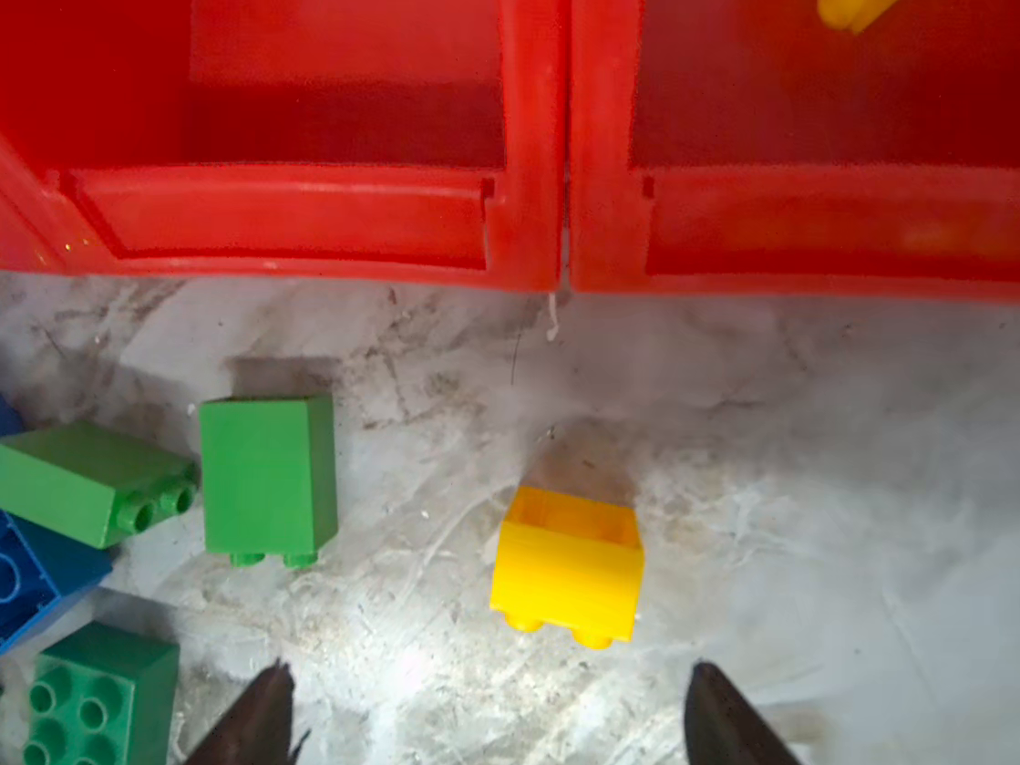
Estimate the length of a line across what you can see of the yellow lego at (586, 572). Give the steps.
Real size ≈ 3.1 cm
Endpoints: (497, 554), (641, 584)
Size in the image = √((641 − 497)² + (584 − 554)²) = 147 px
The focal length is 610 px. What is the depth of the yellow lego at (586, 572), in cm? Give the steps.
Distance from the camera = focal length × real size / size in the image = 610 × 3.1 / 147 = 12.9 cm
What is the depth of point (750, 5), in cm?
14.8
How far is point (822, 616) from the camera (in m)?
0.15
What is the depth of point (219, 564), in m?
0.18
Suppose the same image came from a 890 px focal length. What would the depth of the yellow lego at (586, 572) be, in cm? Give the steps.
Distance from the camera = focal length × real size / size in the image = 890 × 3.1 / 147 = 18.8 cm
